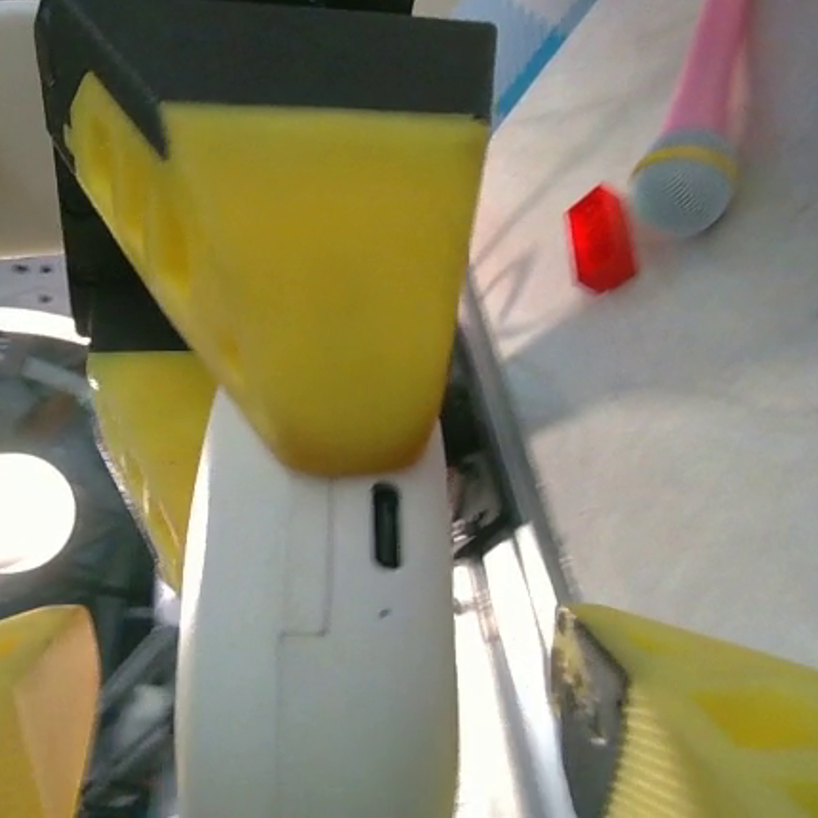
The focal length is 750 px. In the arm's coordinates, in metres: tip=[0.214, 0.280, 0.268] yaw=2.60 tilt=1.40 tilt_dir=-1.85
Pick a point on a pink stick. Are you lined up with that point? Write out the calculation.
Pink stick: at (698, 115)
Going straight down, the gripper lands: right of the image
Gap right in the image ≈ 0.035 m (measured parallel to the ground, though from here the point appears left of the landing spot)
Gap up in the image ≈ 0.336 m
Image right, in the arm's axes = (cos(yaw), sin(yaw)) = (cos(2.60), sin(2.60)) = (-0.857, 0.516)
Image up, in the arm's axes = (-sin(yaw), cos(yaw)) = (-0.516, -0.857)
Move = gap right × image right + gap up × image up = 0.035 × (-0.857, 0.516) + 0.336 × (-0.516, -0.857) = (-0.203, -0.270) m
New position = tip + move = (0.214, 0.280) + (-0.203, -0.270) = (0.011, 0.010) m
Length of the move = √((-0.203)² + (-0.270)²) = 0.338 m
Lined up (within 0.02 m)? 0.338 ≥ 0.02, so no
